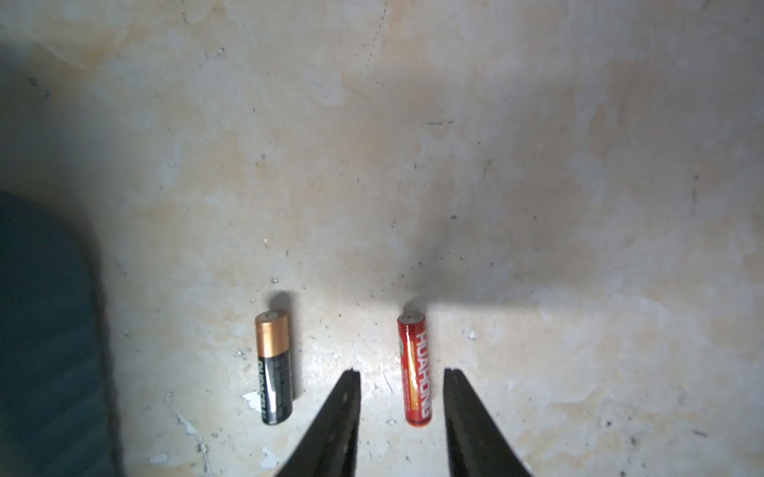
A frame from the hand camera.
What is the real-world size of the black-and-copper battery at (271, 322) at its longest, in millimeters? ~49mm
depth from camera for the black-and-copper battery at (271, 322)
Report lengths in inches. ~4.8in
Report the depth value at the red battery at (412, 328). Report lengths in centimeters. ~12.1cm
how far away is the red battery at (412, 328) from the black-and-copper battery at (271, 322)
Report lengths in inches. ~2.5in
